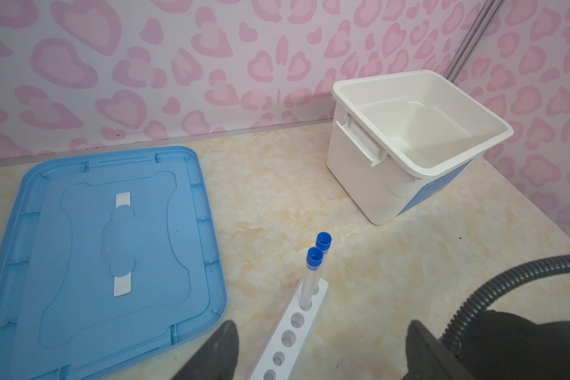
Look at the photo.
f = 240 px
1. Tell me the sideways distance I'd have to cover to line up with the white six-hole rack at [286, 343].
4 centimeters to the left.
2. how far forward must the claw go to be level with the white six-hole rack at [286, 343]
13 centimeters.
